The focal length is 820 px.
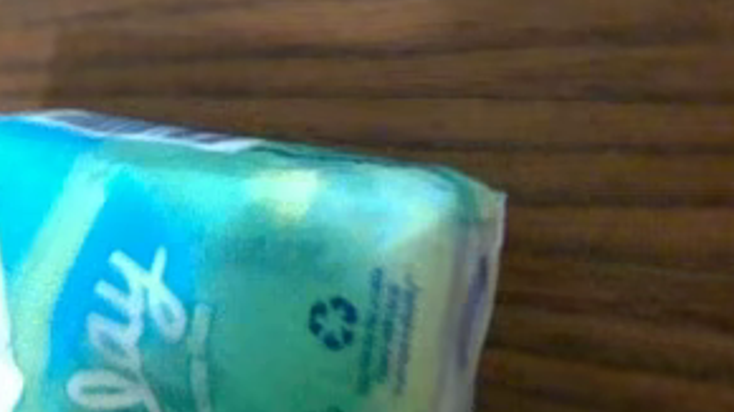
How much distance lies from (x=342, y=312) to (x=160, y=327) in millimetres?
19

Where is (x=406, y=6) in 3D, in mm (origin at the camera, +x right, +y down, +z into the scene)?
(4, -24, 101)

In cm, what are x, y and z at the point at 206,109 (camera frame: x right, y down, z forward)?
(-2.3, -1.3, 11.3)

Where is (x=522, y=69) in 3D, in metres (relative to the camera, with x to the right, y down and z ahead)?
(0.017, -0.015, 0.096)

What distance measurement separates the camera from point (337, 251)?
0.239 ft

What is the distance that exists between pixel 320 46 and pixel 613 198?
4.0 centimetres

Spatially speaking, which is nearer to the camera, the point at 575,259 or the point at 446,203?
the point at 446,203

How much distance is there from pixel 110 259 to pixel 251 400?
20 mm

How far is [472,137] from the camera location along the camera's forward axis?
0.323 ft

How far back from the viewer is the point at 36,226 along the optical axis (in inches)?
3.33

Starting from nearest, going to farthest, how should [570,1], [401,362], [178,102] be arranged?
1. [401,362]
2. [570,1]
3. [178,102]

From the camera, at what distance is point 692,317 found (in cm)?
9.0

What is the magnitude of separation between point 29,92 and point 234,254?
0.070m

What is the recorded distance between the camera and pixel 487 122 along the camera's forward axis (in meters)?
0.098

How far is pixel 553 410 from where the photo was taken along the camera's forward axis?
0.316 ft

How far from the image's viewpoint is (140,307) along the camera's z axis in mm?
79

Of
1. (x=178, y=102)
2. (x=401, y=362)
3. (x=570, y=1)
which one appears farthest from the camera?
(x=178, y=102)

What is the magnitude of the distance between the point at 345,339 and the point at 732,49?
1.94 inches

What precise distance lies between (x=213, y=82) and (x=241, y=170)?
0.038m

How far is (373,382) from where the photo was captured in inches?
2.85

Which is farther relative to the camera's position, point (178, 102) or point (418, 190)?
point (178, 102)

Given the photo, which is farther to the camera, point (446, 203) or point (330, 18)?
point (330, 18)

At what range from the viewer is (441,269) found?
7.3cm
